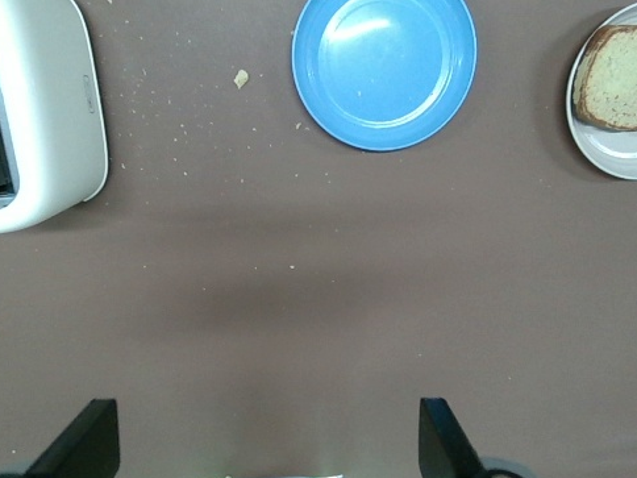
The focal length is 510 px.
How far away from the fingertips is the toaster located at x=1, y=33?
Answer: approximately 14.9 inches
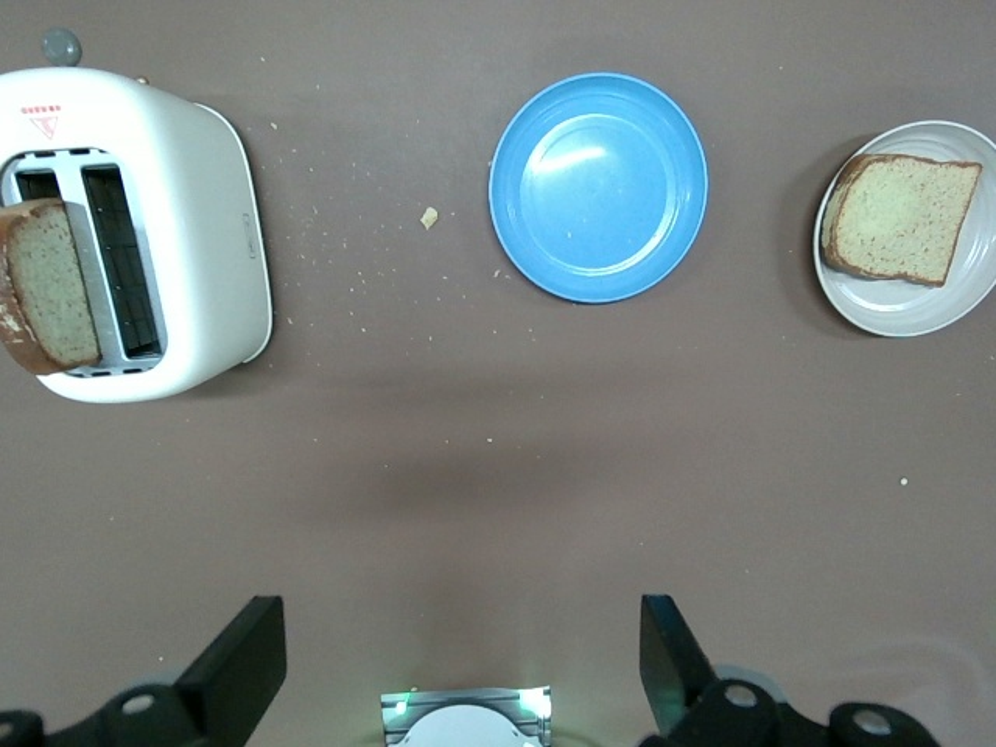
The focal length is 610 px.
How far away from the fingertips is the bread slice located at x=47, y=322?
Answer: approximately 13.9 inches
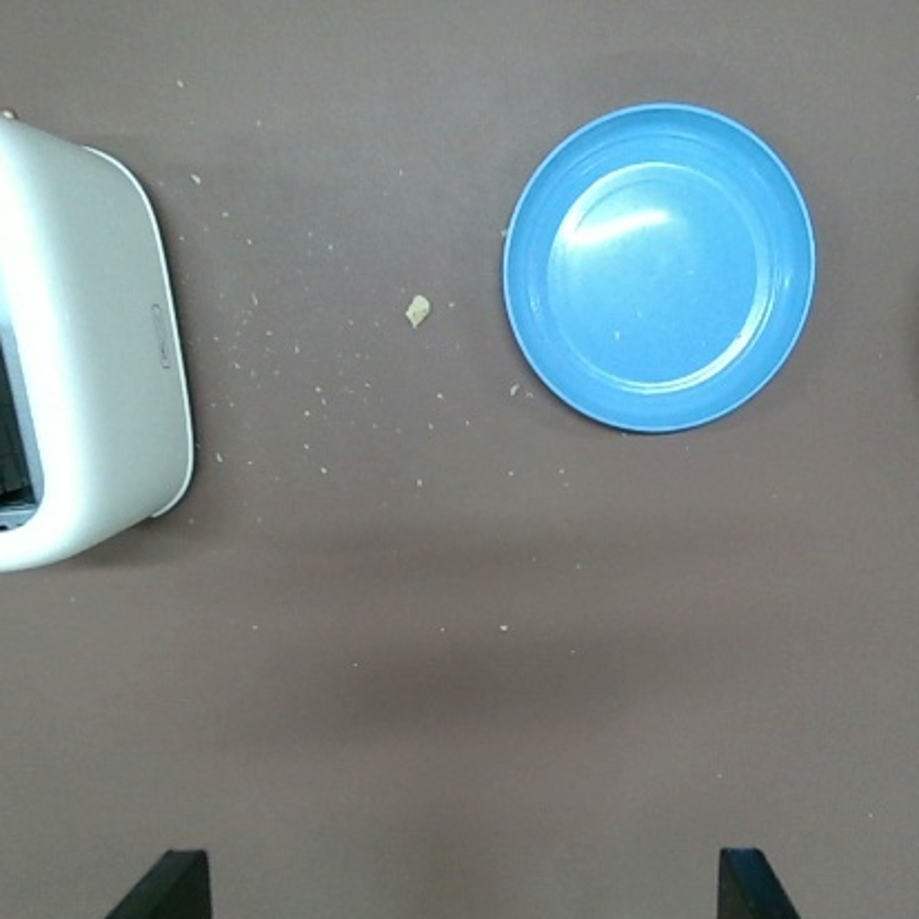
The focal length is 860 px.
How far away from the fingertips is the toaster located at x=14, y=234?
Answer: approximately 14.9 inches
